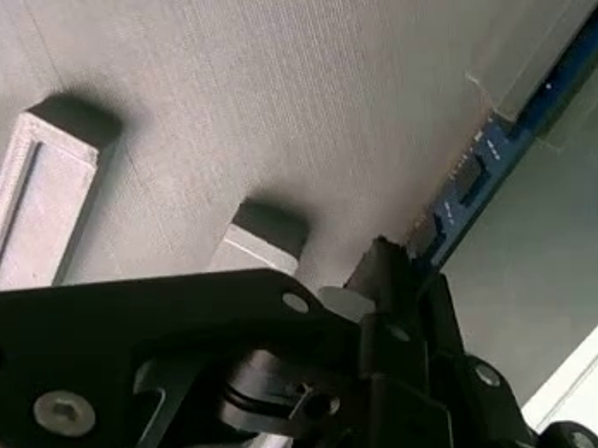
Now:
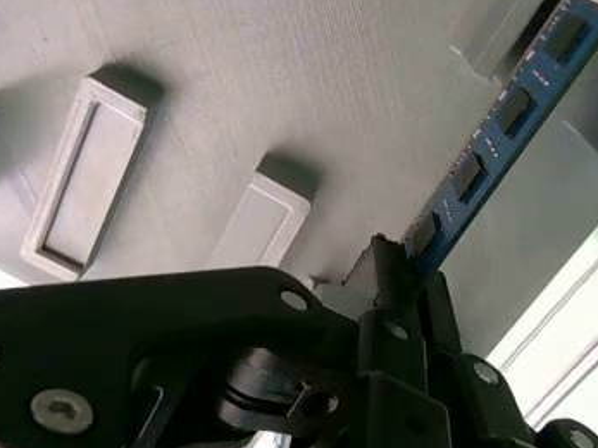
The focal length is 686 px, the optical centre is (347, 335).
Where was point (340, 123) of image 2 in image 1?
[327, 168]
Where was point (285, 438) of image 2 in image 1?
on the gripper
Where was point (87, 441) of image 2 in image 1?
on the gripper
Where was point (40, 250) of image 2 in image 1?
out of view
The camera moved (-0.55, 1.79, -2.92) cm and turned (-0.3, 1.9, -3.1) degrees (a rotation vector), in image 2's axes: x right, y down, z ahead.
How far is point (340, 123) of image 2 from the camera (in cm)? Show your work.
Match in image 1: (327, 168)
Lens distortion: small
Without the rotation = (327, 168) rotated by (0.3, -1.9, 3.1) degrees = (313, 163)
Disparity in y = 163 - 123 = 40 px
Pixels from centre = 163 - 335 = -172 px
Depth = (focal length × move down - pixels from centre × move ahead) / disparity = (686 × 1.79 - (-172) × (-2.92)) / 40 = (1227.94 - 502.24) / 40 = 725.7 / 40 = 18.1 cm
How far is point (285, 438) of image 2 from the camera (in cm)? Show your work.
Match in image 1: it moves with the camera, so can't triangulate
Depth ≈ 11.2 cm
